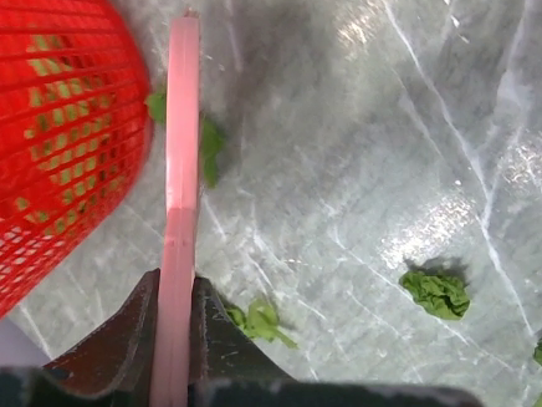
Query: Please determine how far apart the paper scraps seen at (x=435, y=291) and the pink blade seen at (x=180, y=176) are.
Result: 181 millimetres
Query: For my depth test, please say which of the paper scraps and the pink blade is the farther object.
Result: the paper scraps
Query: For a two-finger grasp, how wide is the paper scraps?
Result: 24 millimetres
